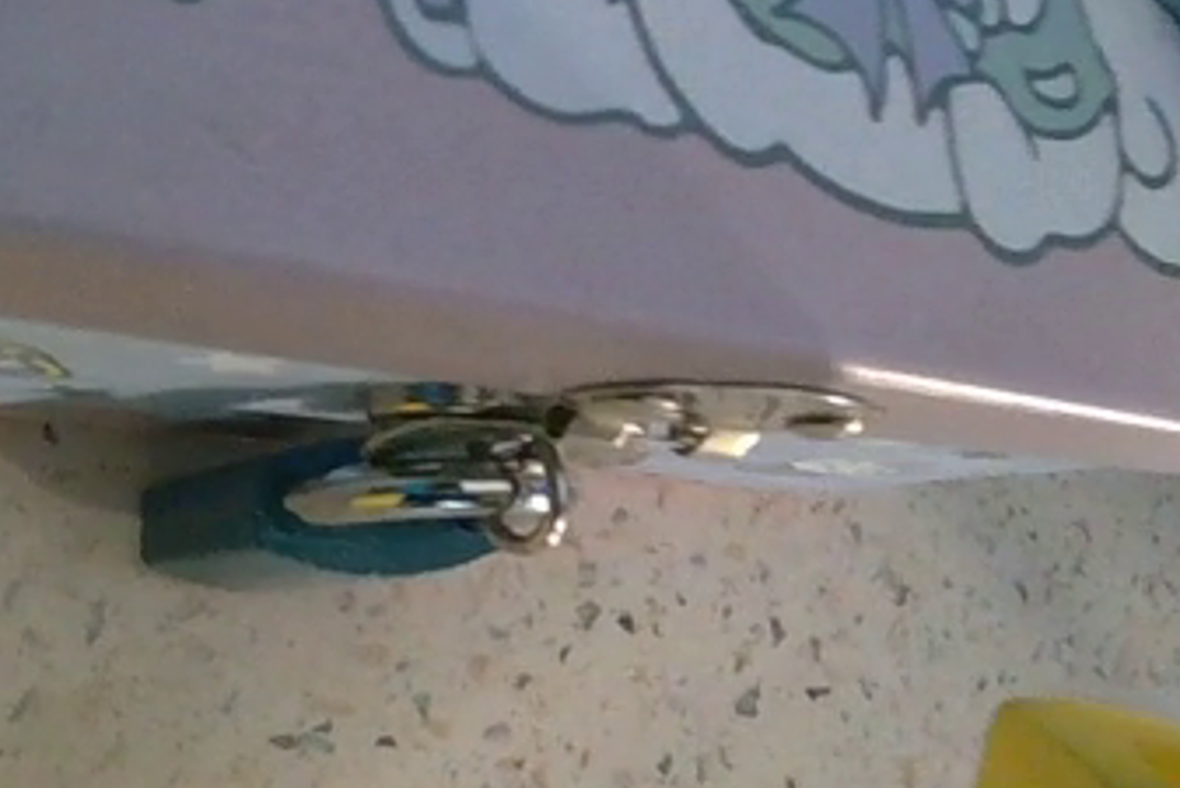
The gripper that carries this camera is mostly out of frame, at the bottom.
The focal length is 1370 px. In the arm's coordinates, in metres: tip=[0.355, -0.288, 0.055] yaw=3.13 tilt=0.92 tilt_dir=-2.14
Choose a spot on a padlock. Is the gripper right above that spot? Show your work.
Padlock: at (316, 509)
Going straight down, the gripper lands at: (204, 736)
Error right in the image ≈ -0.006 m, ignoring height (the point only appears right of the landing spot because of the viewpoint)
Error up in the image ≈ 0.018 m
Image right, in the arm's axes = (cos(yaw), sin(yaw)) = (cos(3.13), sin(3.13)) = (-1.000, 0.012)
Image up, in the arm's axes = (-sin(yaw), cos(yaw)) = (-0.012, -1.000)
Move = error right × image right + error up × image up = -0.006 × (-1.000, 0.012) + 0.018 × (-0.012, -1.000) = (0.006, -0.018) m
New position = tip + move = (0.355, -0.288) + (0.006, -0.018) = (0.361, -0.306) m
Distance to move = √(0.006² + (-0.018)²) = 0.019 m
Lined up (within 0.02 m)? 0.019 < 0.02, so yes
